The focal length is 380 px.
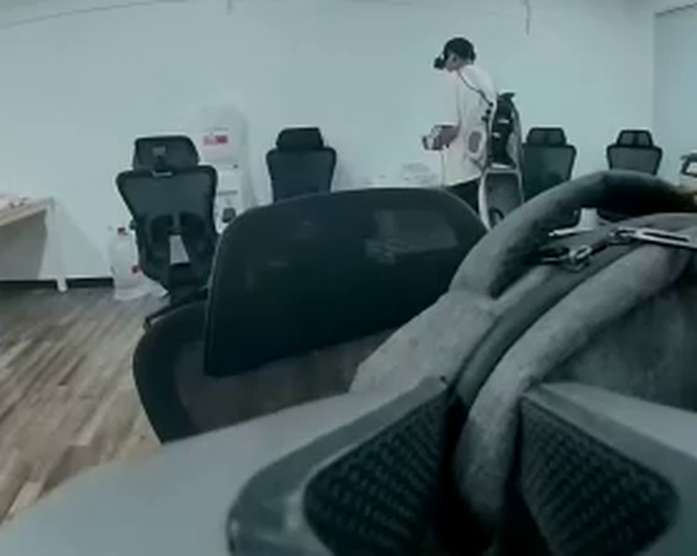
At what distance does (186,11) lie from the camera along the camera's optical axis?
8.001ft

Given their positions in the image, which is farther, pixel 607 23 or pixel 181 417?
pixel 607 23

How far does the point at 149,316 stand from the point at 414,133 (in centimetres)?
229.4

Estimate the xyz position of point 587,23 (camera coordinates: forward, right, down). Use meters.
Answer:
(2.450, 2.085, -2.313)

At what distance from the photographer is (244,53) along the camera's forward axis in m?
2.565

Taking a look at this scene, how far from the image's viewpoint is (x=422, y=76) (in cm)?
266.4

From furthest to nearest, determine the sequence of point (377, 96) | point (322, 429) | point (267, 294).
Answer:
point (377, 96), point (267, 294), point (322, 429)

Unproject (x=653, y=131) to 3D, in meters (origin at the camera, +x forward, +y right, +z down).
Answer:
(2.677, 2.915, -1.352)

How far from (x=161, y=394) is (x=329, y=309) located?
0.676 ft

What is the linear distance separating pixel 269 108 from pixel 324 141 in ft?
1.564

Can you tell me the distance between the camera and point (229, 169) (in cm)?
273.2

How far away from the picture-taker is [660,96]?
8.082 ft

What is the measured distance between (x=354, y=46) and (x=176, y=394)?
2.847 meters

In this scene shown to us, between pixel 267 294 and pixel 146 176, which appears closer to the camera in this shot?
pixel 267 294

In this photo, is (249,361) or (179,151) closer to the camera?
(249,361)

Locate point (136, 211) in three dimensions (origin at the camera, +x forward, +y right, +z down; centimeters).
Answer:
(205.0, -115.8, -31.1)

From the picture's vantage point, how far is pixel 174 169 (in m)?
1.912

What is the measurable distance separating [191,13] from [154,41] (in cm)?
34.5

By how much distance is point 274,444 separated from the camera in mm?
106

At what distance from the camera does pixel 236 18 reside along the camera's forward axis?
8.134 ft

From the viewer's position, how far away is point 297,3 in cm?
245.7

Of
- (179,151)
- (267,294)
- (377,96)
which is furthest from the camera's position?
(377,96)

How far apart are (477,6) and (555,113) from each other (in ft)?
3.896
